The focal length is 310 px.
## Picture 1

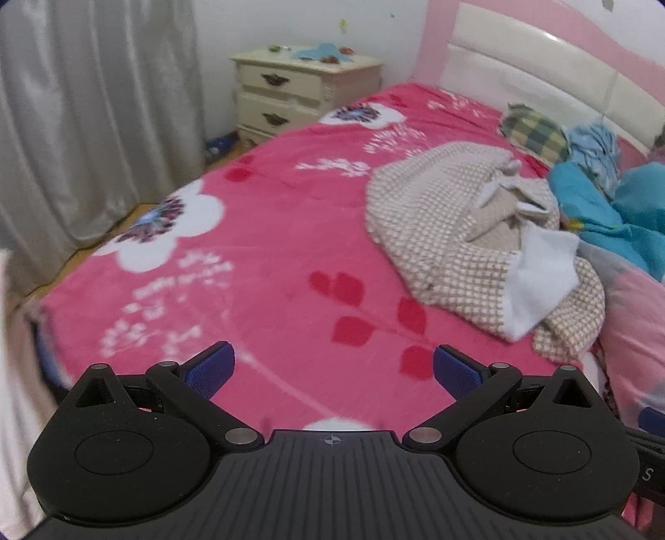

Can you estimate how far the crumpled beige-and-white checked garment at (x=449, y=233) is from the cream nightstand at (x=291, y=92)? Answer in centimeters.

93.6 centimeters

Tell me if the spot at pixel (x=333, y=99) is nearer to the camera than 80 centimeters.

no

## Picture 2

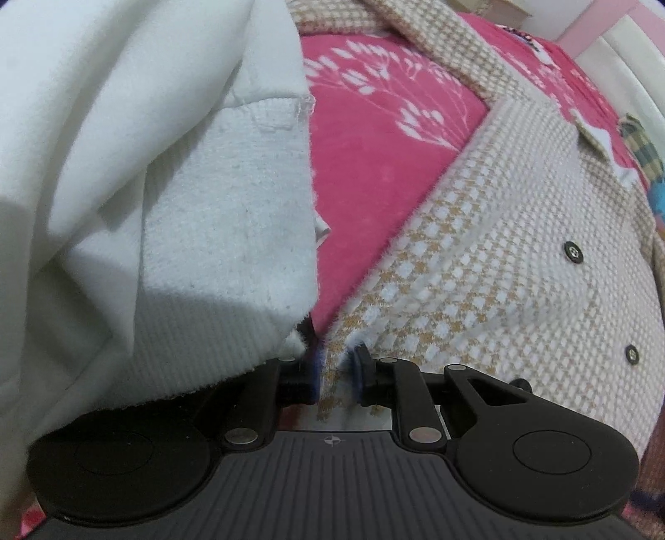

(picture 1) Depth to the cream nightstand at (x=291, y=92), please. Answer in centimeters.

103.3 centimeters

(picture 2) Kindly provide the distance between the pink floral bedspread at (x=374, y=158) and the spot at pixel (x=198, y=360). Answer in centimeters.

17.7 centimeters

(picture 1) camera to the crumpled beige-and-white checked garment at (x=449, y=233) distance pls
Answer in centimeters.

43.3 centimeters

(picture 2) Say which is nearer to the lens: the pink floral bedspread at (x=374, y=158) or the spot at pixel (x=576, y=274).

the pink floral bedspread at (x=374, y=158)

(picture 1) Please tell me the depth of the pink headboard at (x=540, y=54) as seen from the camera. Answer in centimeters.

67.3 centimeters

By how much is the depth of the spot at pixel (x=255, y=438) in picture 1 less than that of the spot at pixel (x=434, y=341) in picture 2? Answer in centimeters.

10.0 centimeters

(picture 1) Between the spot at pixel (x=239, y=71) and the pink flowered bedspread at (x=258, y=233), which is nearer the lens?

the pink flowered bedspread at (x=258, y=233)

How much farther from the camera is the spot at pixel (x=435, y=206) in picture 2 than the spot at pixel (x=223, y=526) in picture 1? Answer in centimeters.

14.9 centimeters

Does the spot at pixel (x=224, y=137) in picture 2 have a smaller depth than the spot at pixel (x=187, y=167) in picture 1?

yes

